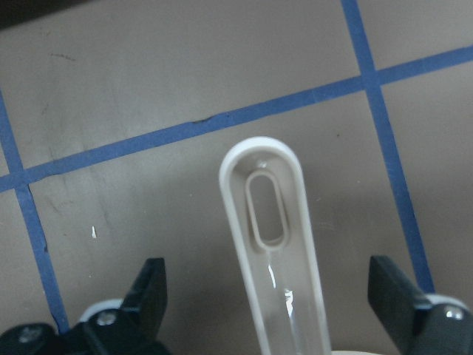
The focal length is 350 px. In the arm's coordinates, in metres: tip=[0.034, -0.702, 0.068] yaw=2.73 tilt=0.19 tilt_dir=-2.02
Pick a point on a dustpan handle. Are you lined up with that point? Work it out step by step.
Dustpan handle: pixel (270, 222)
Going straight down, the gripper lands at: (261, 234)
Offset right in the picture ≈ 0.005 m
Offset up in the picture ≈ 0.008 m
Picture right, in the arm's axes = (cos(yaw), sin(yaw)) = (cos(2.73), sin(2.73)) = (-0.916, 0.400)
Picture up, in the arm's axes = (-sin(yaw), cos(yaw)) = (-0.400, -0.916)
Move = offset right · picture right + offset up · picture up = 0.005 · (-0.916, 0.400) + 0.008 · (-0.400, -0.916) = (-0.008, -0.005) m
Goal = tip + move = (0.034, -0.702) + (-0.008, -0.005) = (0.026, -0.707) m
Length of the move = √((-0.008)² + (-0.005)²) = 0.009 m
Lined up (within 0.02 m)? 0.009 < 0.02, so yes
